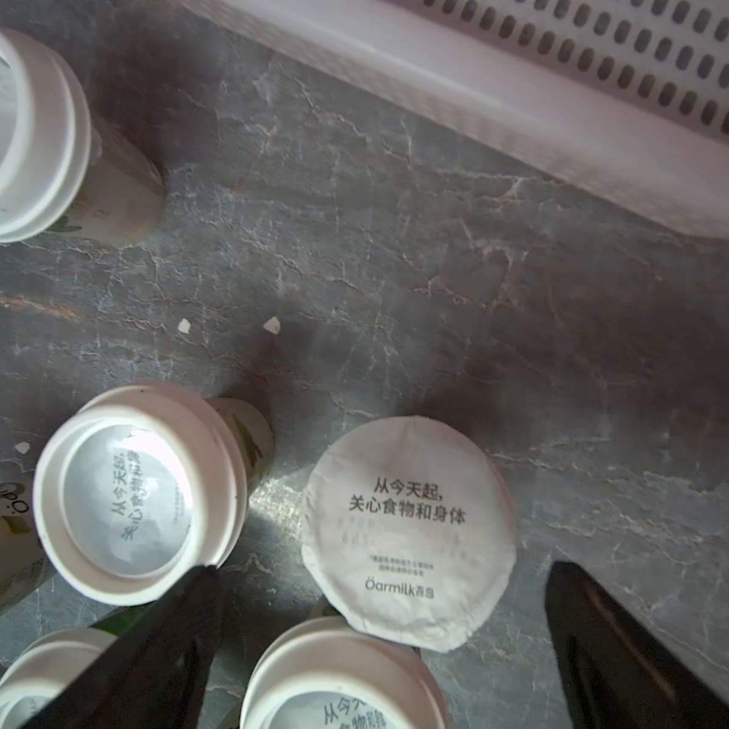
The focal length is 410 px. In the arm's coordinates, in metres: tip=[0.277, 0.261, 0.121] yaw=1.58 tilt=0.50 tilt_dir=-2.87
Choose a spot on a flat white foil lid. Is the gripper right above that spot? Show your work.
Flat white foil lid: pixel (408, 530)
Spot straight below the gripper: (398, 517)
Gap right in the picture ≈ 0.004 m
Gap up in the picture ≈ -0.003 m
Picture right, in the arm's axes = (cos(yaw), sin(yaw)) = (cos(1.58), sin(1.58)) = (-0.009, 1.000)
Picture up, in the arm's axes = (-sin(yaw), cos(yaw)) = (-1.000, -0.009)
Move = gap right × picture right + gap up × picture up = 0.004 × (-0.009, 1.000) + (-0.003) × (-1.000, -0.009) = (0.003, 0.004) m
Goal = tip + move = (0.277, 0.261) + (0.003, 0.004) = (0.280, 0.265) m
Length of the move = √(0.003² + 0.004²) = 0.005 m
Lined up (within 0.02 m)? 0.005 < 0.02, so yes
